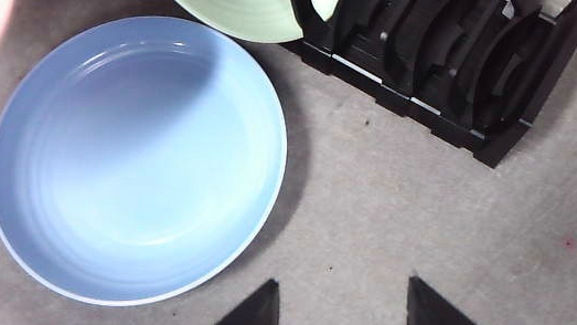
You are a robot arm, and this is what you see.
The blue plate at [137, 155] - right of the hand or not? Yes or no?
No.
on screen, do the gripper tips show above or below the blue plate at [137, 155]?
Below.
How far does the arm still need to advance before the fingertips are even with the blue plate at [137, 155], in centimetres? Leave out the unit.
22.9
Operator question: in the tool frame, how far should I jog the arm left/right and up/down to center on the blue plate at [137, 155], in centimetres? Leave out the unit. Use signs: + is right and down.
[-14.4, 4.2]
